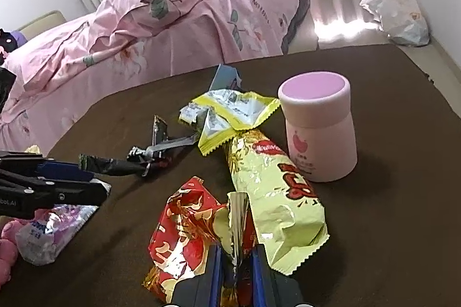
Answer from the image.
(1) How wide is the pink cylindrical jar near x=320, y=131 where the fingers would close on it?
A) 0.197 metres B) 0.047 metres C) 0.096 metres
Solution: B
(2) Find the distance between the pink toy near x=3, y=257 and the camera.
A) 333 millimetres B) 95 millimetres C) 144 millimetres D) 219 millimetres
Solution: D
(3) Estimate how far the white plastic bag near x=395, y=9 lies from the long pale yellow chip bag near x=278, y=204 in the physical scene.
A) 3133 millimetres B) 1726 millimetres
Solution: B
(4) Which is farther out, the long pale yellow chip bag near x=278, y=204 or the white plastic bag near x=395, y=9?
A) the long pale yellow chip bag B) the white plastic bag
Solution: B
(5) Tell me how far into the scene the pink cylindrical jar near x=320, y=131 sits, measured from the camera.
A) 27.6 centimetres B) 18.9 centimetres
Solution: B
